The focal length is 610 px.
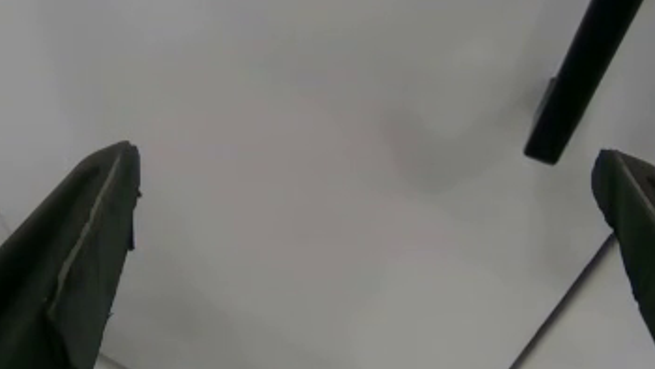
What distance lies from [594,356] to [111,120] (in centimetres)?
29.5

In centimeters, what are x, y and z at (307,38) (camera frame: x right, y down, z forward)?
(-0.8, -6.0, 24.9)

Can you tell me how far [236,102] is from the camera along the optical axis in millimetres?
298

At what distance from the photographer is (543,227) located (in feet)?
0.852

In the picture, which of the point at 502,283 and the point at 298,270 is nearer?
the point at 502,283

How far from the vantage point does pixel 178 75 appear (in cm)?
30.5

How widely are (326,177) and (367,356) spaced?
0.519 ft

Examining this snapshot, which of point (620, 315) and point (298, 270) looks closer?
point (620, 315)

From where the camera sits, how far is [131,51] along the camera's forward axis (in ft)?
1.012

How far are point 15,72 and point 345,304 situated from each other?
0.819 ft

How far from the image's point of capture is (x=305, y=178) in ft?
1.027

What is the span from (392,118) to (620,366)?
0.549ft

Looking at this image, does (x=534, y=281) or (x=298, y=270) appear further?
(x=298, y=270)

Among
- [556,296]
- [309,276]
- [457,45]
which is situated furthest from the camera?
[309,276]

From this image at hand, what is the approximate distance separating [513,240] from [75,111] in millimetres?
269

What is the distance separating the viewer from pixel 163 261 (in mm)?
464

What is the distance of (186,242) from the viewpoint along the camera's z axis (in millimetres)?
426

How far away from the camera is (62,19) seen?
1.040 ft

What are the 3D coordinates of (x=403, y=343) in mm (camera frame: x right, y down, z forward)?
(46, 97, 376)

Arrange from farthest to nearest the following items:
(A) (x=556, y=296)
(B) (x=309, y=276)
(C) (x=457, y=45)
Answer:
(B) (x=309, y=276)
(A) (x=556, y=296)
(C) (x=457, y=45)

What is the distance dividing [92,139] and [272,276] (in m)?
0.144

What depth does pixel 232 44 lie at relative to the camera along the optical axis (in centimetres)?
27.1

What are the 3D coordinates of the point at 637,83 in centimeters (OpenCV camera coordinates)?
(10.0, -3.3, 19.8)
